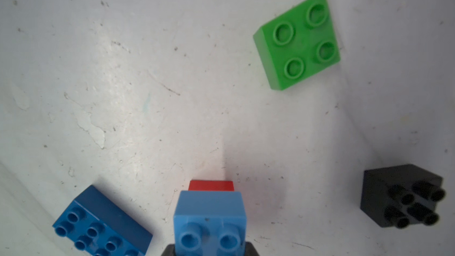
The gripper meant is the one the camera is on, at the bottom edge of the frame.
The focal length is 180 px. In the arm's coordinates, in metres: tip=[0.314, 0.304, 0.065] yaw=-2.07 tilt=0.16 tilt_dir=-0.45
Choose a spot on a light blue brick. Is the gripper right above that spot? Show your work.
Light blue brick: at (209, 244)
Spot straight below the gripper: (208, 254)
Offset right in the picture ≈ 0.001 m
Offset up in the picture ≈ 0.020 m
Picture right, in the arm's axes = (cos(yaw), sin(yaw)) = (cos(-2.07), sin(-2.07)) = (-0.479, -0.878)
Picture up, in the arm's axes = (-sin(yaw), cos(yaw)) = (0.878, -0.479)
Move = offset right · picture right + offset up · picture up = 0.001 · (-0.479, -0.878) + 0.020 · (0.878, -0.479) = (0.017, -0.010) m
Target = tip + move = (0.314, 0.304) + (0.017, -0.010) = (0.331, 0.294) m
Length of the move = √(0.017² + (-0.010)²) = 0.01972 m
Lined up (within 0.02 m)? 0.01972 < 0.02, so yes
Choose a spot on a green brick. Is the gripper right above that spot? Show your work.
Green brick: at (298, 44)
Spot straight below the gripper: (208, 254)
Offset right in the picture ≈ 0.044 m
Offset up in the picture ≈ 0.097 m
Picture right, in the arm's axes = (cos(yaw), sin(yaw)) = (cos(-2.07), sin(-2.07)) = (-0.479, -0.878)
Picture up, in the arm's axes = (-sin(yaw), cos(yaw)) = (0.878, -0.479)
Move = offset right · picture right + offset up · picture up = 0.044 · (-0.479, -0.878) + 0.097 · (0.878, -0.479) = (0.064, -0.085) m
Target = tip + move = (0.314, 0.304) + (0.064, -0.085) = (0.378, 0.219) m
Length of the move = √(0.064² + (-0.085)²) = 0.106 m
Lined up (within 0.02 m)? 0.106 ≥ 0.02, so no
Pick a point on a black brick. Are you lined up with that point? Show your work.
Black brick: at (400, 196)
Spot straight below the gripper: (208, 254)
Offset right in the picture ≈ 0.117 m
Offset up in the picture ≈ 0.020 m
Picture right, in the arm's axes = (cos(yaw), sin(yaw)) = (cos(-2.07), sin(-2.07)) = (-0.479, -0.878)
Picture up, in the arm's axes = (-sin(yaw), cos(yaw)) = (0.878, -0.479)
Move = offset right · picture right + offset up · picture up = 0.117 · (-0.479, -0.878) + 0.020 · (0.878, -0.479) = (-0.038, -0.112) m
Target = tip + move = (0.314, 0.304) + (-0.038, -0.112) = (0.276, 0.192) m
Length of the move = √((-0.038)² + (-0.112)²) = 0.118 m
Lined up (within 0.02 m)? 0.118 ≥ 0.02, so no
